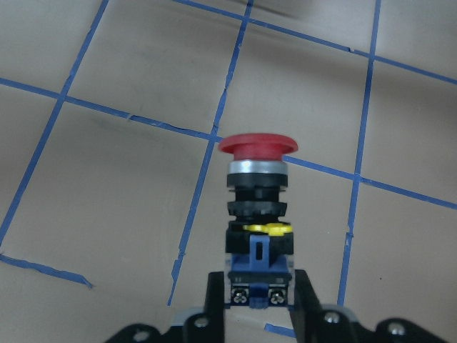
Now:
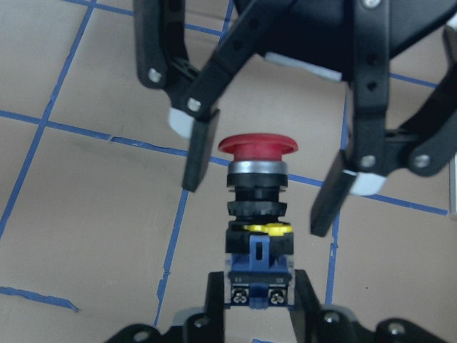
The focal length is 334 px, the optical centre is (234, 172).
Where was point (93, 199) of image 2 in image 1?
[110, 177]
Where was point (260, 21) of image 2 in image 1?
moved
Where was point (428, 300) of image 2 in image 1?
[441, 293]
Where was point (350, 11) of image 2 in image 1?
moved
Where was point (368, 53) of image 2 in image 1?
moved
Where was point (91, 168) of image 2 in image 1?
[108, 145]
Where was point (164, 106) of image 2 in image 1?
[184, 88]
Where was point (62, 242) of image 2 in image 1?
[77, 218]
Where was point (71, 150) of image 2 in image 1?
[89, 126]
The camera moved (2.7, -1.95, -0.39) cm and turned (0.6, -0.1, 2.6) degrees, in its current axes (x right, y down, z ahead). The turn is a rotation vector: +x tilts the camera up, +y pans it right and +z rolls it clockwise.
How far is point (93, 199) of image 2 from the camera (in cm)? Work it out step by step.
Match in image 1: (110, 177)
Lens distortion: small
Without the rotation = (110, 177) rotated by (-0.6, 0.1, -2.6) degrees = (111, 186)
Shift in x = 111 - 93 = 18 px
Pixels from centre = 111 - 234 = -123 px
Depth = (focal length × move right - pixels from centre × move ahead) / shift = (334 × 2.7 - (-123) × (-0.39)) / 18 = (901.8 - 47.97) / 18 = 853.83 / 18 = 47.4 cm
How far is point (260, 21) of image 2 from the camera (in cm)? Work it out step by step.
Match in image 1: it moved, so can't triangulate
Estimated depth ≈ 12.2 cm
